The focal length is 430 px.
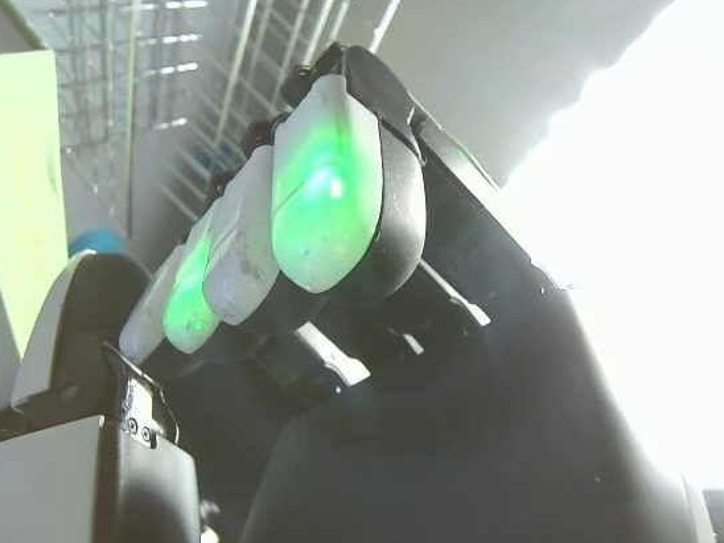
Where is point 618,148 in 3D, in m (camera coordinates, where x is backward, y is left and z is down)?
(-0.380, -0.234, -0.112)

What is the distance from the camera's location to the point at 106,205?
41.3 cm

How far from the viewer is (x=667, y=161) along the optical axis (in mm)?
370

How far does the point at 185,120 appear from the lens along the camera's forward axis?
1.373 ft

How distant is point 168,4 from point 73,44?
0.071 meters

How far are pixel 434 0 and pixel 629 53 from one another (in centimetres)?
17.5

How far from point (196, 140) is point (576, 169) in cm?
37.8

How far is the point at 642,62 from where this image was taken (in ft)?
1.106

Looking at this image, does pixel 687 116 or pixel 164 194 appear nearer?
pixel 687 116

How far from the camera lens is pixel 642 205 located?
400 mm

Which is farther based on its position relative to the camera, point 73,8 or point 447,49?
point 447,49

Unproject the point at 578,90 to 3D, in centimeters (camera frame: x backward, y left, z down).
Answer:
(-36.9, -18.9, -15.9)

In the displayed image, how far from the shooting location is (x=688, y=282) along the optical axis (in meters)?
0.428

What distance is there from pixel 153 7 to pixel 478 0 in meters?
0.261

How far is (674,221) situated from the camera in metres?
0.397

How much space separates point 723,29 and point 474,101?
0.644 ft

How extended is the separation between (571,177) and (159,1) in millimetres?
373

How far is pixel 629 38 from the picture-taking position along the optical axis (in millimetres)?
334

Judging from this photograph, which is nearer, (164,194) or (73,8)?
(73,8)

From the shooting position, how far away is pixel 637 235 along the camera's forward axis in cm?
41.9

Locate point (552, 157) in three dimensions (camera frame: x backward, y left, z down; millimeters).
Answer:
(-407, -184, -110)
